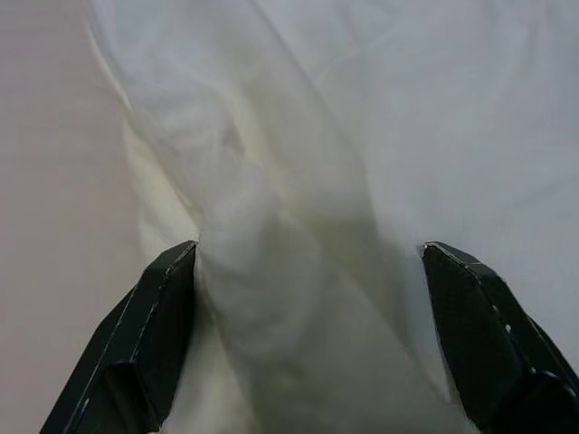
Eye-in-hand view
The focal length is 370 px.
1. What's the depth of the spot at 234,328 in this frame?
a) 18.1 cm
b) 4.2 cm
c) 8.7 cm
c)
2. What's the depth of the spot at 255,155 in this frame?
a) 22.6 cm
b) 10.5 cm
b)
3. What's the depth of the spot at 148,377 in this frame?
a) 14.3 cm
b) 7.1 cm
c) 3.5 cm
b)
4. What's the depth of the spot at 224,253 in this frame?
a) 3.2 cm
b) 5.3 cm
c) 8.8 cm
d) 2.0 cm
c)
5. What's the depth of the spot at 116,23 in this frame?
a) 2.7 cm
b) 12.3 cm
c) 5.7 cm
b)
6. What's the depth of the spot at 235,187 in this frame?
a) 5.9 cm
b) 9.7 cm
b)
